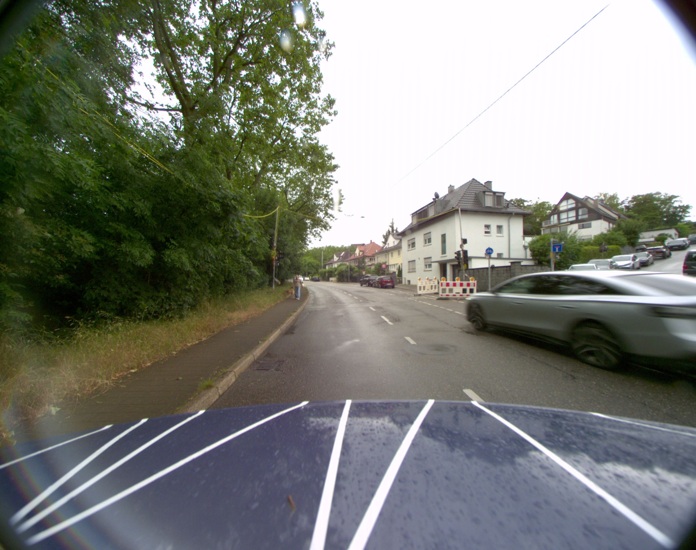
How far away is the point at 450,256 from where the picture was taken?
24.8 meters

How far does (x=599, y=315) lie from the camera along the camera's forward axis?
3.67 m

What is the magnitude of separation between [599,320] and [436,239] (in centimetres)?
2474

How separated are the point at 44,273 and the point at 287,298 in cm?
1357

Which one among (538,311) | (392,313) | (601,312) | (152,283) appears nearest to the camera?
(601,312)

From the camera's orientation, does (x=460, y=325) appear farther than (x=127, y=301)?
Yes

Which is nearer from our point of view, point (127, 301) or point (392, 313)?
point (127, 301)

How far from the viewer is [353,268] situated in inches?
2181

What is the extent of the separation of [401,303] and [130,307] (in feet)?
38.2

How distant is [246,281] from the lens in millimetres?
9838

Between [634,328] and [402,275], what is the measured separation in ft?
121

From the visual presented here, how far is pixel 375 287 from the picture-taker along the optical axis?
30.1m

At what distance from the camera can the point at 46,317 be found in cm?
587

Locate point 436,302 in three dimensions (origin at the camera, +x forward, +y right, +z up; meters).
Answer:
(13.72, 4.91, -1.41)

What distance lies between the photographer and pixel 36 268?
12.5 ft

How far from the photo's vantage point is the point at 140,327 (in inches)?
252

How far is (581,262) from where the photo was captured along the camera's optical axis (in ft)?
72.3

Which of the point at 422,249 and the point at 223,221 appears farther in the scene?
the point at 422,249

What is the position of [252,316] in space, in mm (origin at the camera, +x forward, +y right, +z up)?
(9063, -3577, -1445)

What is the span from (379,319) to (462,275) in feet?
43.3

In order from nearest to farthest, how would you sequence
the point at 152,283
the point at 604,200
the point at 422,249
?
the point at 152,283 → the point at 422,249 → the point at 604,200

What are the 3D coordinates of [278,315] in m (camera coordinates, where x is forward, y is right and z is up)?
(9.83, -2.84, -1.50)

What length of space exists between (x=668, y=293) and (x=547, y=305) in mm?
1618
